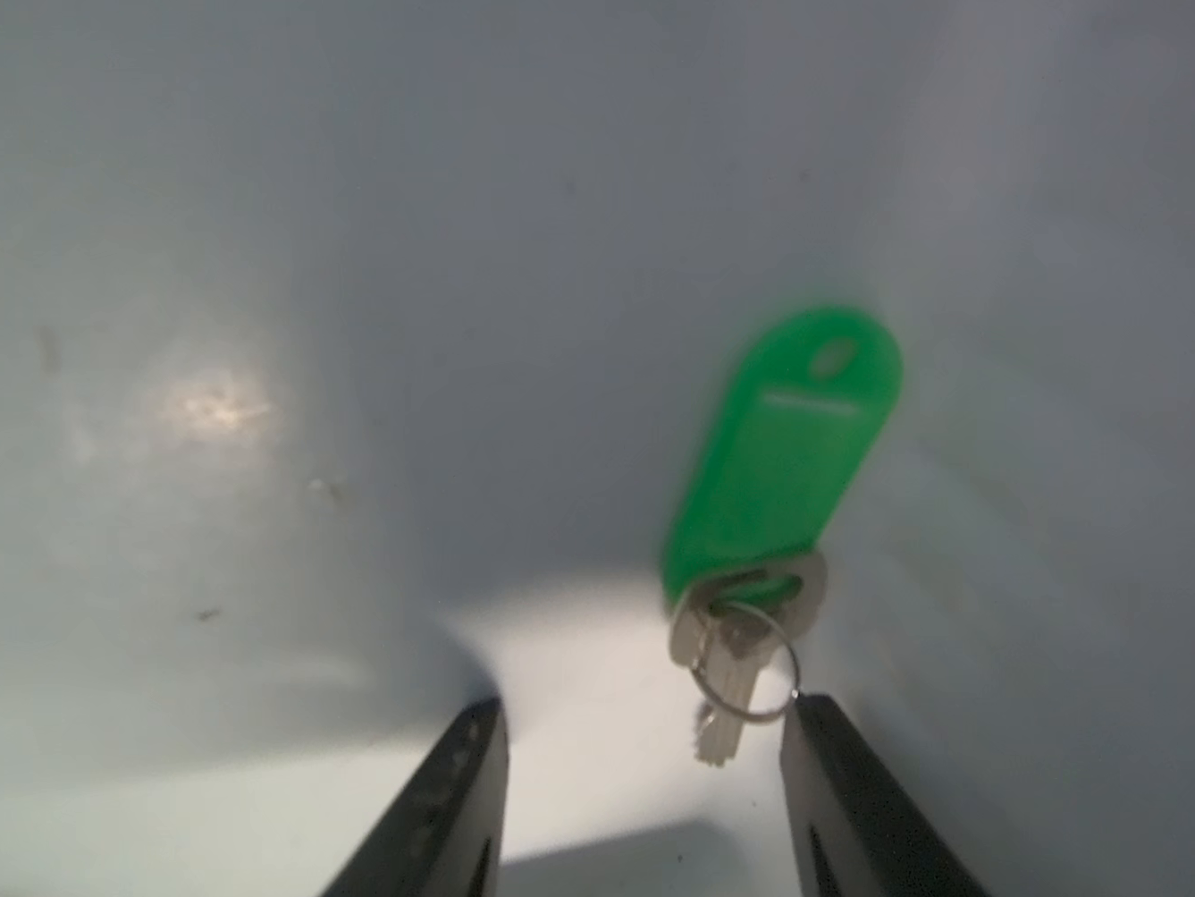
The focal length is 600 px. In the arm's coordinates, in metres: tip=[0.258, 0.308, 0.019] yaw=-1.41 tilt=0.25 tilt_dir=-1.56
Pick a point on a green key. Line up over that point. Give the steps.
Green key: pixel (783, 462)
Where the gripper would land: (652, 741)
Error right in the image ≈ 0.017 m
Error up in the image ≈ 0.047 m
Image right, in the arm's axes = (cos(yaw), sin(yaw)) = (cos(-1.41), sin(-1.41)) = (0.160, -0.987)
Image up, in the arm's axes = (-sin(yaw), cos(yaw)) = (0.987, 0.160)
Move = error right × image right + error up × image up = 0.017 × (0.160, -0.987) + 0.047 × (0.987, 0.160) = (0.049, -0.009) m
Target = tip + move = (0.258, 0.308) + (0.049, -0.009) = (0.307, 0.299) m
Length of the move = √(0.049² + (-0.009)²) = 0.050 m
Lined up before the move (within 0.02 m)? 0.050 ≥ 0.02, so no
